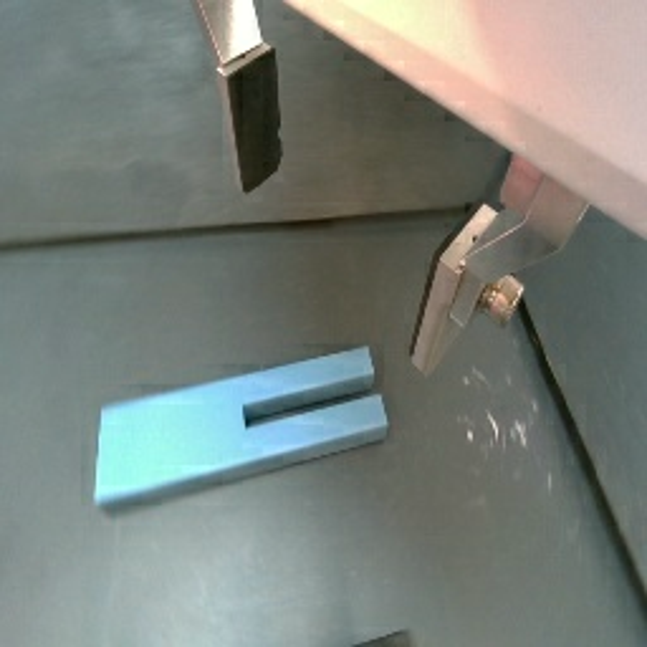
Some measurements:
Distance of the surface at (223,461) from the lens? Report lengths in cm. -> approx. 20 cm
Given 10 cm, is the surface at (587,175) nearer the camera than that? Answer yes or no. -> yes
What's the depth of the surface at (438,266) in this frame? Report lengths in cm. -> approx. 11 cm
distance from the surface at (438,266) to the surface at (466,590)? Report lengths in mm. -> approx. 140 mm
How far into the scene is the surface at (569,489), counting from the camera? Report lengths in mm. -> approx. 212 mm
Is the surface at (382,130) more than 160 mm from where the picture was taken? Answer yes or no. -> yes
